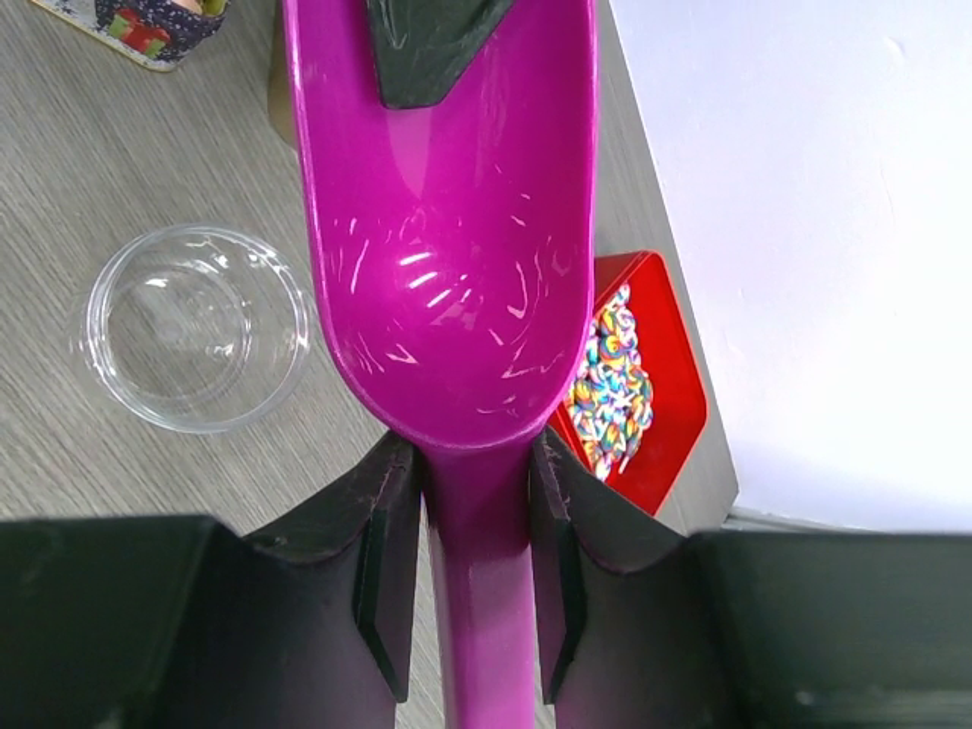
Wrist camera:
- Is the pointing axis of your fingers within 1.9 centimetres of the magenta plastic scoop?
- no
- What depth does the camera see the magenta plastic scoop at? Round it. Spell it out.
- thirteen centimetres
